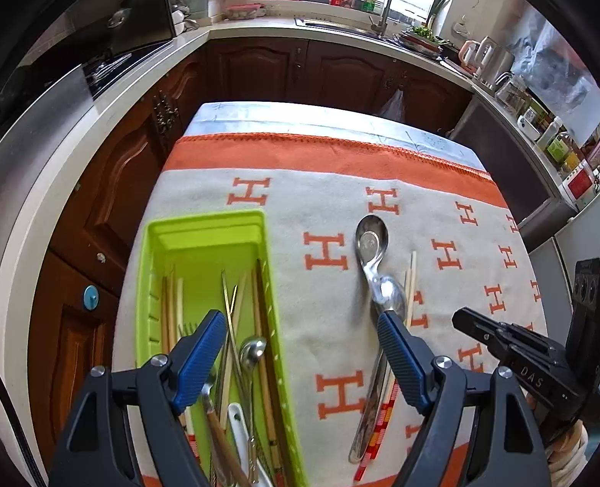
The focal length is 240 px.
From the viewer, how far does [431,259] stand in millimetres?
268

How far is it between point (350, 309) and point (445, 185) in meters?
0.295

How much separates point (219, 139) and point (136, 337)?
0.296m

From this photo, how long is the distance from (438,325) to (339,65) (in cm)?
88.5

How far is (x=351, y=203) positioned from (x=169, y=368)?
0.886 ft

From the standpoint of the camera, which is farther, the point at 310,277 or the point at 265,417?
the point at 310,277

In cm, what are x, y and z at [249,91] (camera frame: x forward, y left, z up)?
(76.1, 19.5, 59.5)

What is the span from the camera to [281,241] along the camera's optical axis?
0.826 feet

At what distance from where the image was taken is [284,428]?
0.155 meters

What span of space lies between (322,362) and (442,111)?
1130mm

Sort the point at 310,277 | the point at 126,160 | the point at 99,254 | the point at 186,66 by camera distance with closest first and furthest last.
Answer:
the point at 310,277
the point at 99,254
the point at 126,160
the point at 186,66

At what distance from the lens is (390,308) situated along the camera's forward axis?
21.8 centimetres

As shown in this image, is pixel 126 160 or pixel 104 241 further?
pixel 126 160

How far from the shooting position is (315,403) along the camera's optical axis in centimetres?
17.5

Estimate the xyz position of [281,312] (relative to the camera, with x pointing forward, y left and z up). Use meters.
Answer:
(0.215, 0.018, -0.065)

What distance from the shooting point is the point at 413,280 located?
246mm

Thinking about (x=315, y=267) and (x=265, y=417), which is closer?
(x=265, y=417)

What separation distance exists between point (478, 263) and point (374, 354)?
8.84 inches

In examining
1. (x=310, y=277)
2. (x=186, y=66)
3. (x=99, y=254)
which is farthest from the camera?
(x=186, y=66)

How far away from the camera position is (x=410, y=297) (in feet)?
0.771

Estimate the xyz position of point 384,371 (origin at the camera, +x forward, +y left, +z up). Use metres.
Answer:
(0.194, -0.082, -0.123)

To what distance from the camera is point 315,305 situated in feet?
0.728

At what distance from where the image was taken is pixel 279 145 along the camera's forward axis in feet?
1.079
